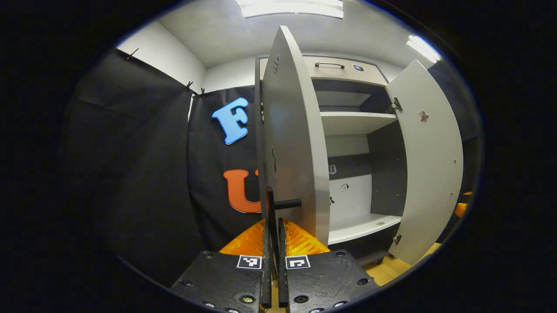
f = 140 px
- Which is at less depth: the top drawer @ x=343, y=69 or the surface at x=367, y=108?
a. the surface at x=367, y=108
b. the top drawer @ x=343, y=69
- b
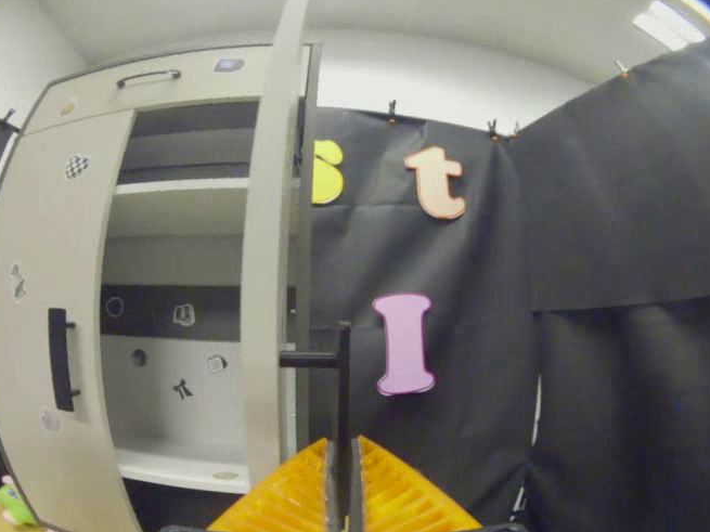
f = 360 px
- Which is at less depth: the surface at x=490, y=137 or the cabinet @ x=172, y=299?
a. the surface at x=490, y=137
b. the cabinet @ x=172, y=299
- b
